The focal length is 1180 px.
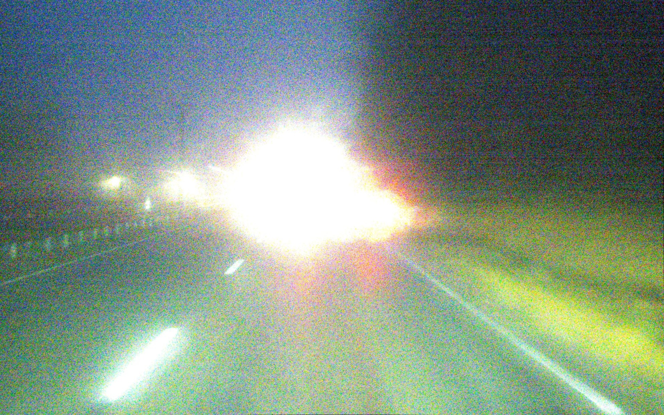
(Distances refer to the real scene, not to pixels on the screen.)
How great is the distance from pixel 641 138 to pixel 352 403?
1841cm

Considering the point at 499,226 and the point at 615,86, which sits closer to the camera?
the point at 615,86

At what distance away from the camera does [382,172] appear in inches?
1164

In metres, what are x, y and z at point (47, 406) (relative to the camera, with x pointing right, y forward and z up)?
(-1.99, 8.34, -1.42)

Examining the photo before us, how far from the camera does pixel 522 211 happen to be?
3104 cm

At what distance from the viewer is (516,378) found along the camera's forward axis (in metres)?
9.69

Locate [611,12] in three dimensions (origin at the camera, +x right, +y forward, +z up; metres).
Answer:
(6.99, 29.38, 4.69)

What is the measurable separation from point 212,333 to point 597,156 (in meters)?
17.1

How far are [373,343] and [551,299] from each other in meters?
2.44

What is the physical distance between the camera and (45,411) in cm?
804

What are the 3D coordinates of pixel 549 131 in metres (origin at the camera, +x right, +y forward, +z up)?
(7.34, 39.62, 2.39)

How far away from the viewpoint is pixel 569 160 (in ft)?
107

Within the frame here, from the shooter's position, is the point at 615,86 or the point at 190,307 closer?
the point at 190,307

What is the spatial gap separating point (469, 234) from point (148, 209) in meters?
15.9

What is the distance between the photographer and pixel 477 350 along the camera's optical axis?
37.7 feet

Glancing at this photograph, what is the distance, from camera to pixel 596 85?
2979 centimetres

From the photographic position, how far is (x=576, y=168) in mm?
32019

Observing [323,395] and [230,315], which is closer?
[323,395]

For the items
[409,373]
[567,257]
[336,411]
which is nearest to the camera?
[336,411]

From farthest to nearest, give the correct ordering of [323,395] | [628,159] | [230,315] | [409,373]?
[628,159] → [230,315] → [409,373] → [323,395]

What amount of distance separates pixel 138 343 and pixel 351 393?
3270 mm

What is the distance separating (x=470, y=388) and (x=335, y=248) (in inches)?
807

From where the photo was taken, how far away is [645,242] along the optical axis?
18590mm
